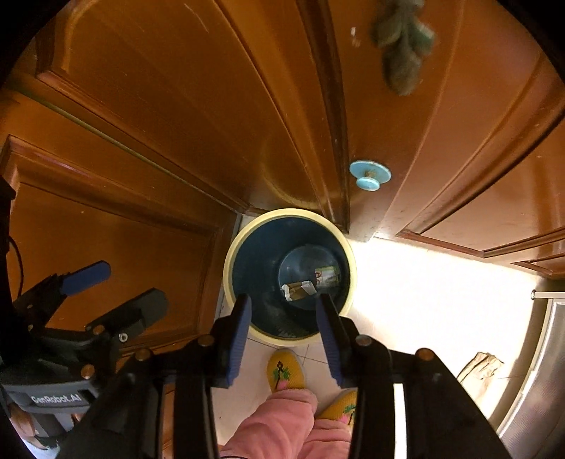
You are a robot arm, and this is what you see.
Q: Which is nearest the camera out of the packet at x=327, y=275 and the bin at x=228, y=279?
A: The bin
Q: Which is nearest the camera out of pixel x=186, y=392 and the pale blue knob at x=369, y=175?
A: Pixel x=186, y=392
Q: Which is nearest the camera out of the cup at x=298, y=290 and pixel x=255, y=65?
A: Pixel x=255, y=65
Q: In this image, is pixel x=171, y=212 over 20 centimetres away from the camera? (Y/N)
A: Y
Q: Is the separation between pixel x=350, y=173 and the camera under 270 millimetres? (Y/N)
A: Y
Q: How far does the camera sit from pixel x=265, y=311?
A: 18.2 inches
